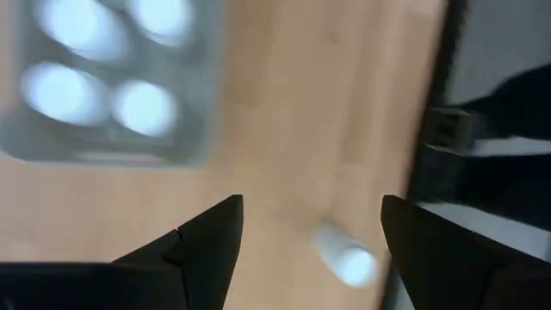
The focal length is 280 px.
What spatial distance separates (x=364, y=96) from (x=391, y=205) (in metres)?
0.240

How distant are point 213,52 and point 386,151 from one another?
219 millimetres

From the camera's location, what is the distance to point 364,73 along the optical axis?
30.7cm

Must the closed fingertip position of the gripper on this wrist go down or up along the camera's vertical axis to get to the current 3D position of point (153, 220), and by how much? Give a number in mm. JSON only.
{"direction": "down", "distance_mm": 43}

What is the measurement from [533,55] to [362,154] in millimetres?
253

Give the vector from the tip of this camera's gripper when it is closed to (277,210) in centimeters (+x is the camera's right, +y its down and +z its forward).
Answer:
(-1.0, 3.9, 19.7)

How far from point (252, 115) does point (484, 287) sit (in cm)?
25.1

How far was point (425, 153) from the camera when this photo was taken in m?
0.325

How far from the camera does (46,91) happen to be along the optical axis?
7.32 inches

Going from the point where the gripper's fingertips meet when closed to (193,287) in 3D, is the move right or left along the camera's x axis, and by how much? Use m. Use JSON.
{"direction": "left", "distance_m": 0.030}

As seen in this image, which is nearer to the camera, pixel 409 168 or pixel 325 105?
pixel 325 105

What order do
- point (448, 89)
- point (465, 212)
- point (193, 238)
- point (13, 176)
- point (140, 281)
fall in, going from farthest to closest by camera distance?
point (465, 212) > point (448, 89) > point (13, 176) > point (193, 238) > point (140, 281)

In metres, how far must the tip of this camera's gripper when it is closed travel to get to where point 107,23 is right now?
0.188

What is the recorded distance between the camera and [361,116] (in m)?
0.313

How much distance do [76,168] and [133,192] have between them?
5.5cm

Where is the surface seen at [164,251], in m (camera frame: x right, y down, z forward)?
(-0.026, 0.021, 0.064)

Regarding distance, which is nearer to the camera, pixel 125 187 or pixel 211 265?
pixel 211 265

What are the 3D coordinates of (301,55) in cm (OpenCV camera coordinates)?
(2.5, -10.6, 28.9)

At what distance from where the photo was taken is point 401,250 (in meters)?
0.085

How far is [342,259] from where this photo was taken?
0.257m

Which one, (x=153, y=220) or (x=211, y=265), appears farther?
(x=153, y=220)

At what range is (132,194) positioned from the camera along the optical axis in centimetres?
27.1

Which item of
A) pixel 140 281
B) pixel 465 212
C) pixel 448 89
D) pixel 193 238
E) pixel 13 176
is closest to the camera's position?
pixel 140 281

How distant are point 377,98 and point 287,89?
0.105 m

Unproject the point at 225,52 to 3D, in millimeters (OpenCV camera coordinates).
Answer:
(-52, -102, 271)

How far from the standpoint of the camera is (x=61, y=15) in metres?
0.181

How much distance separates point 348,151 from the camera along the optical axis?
0.315 m
